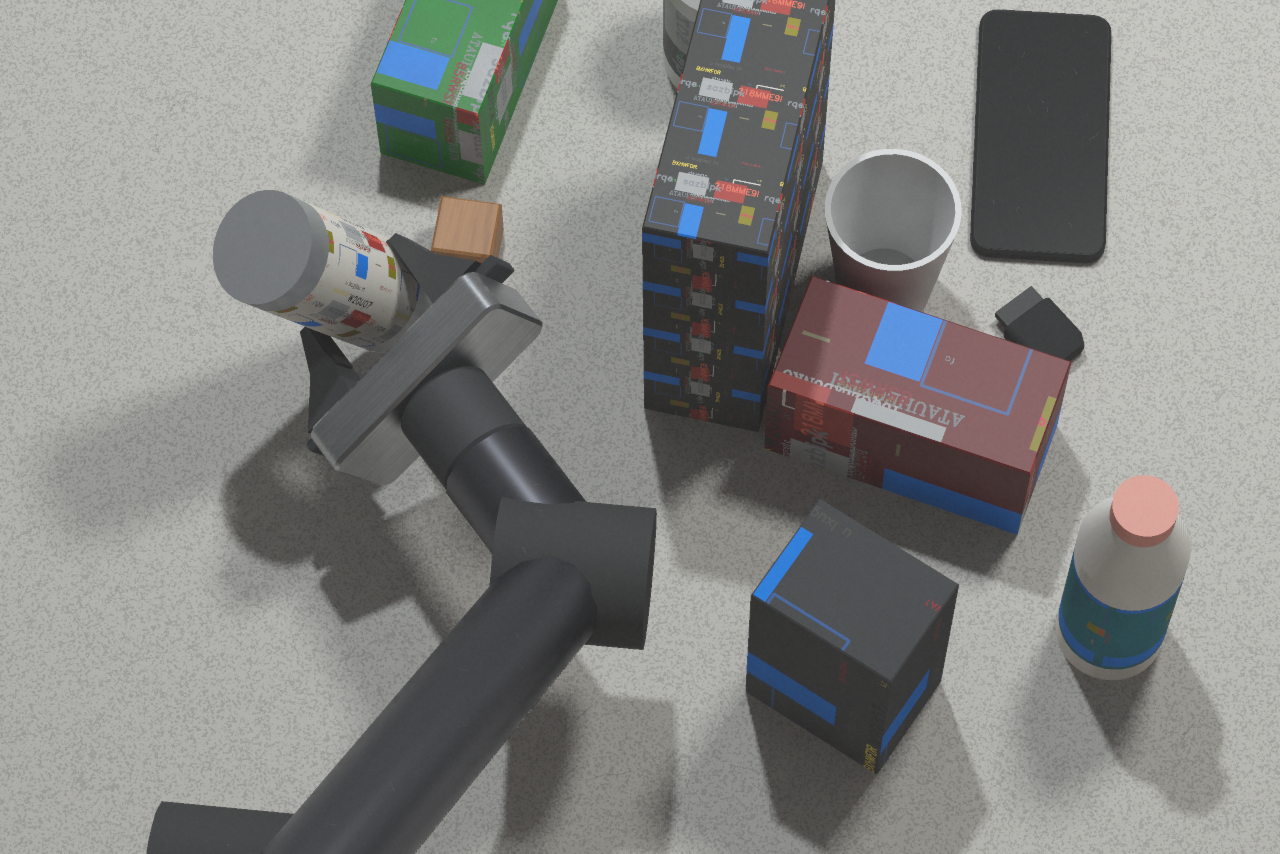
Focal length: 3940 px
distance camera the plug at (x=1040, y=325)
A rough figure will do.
~2.0 m
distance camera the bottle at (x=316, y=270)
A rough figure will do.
~1.8 m
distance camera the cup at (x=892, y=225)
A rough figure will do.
~2.0 m
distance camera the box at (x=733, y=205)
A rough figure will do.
~1.8 m
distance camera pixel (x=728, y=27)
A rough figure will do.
~1.8 m
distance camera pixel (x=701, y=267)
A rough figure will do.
~1.8 m
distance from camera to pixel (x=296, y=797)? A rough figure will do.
~1.9 m
